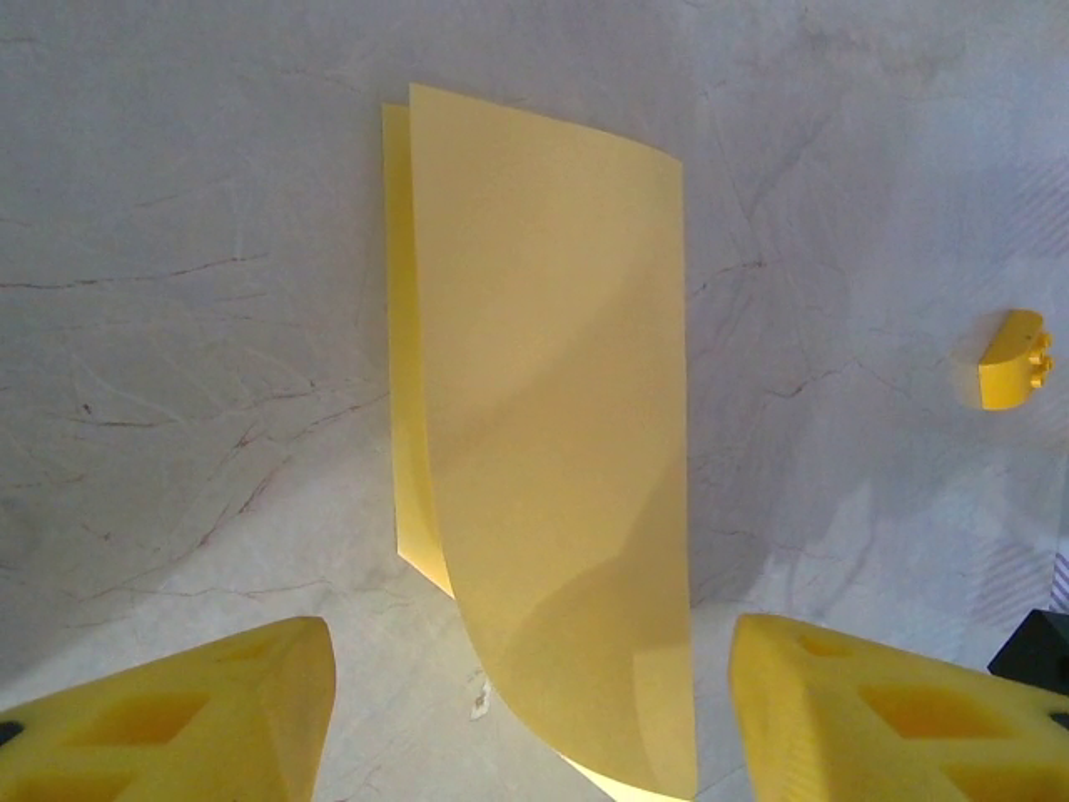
Pick the nearer of the sheet and the block.
(1) the block
(2) the sheet
(2)

Let's figure out how wide the block is.
(1) 158 millimetres
(2) 17 millimetres
(3) 75 millimetres
(4) 36 millimetres
(4)

If you measured the block with a tape, what would you get along its longest side?
(1) 59 millimetres
(2) 34 millimetres
(1)

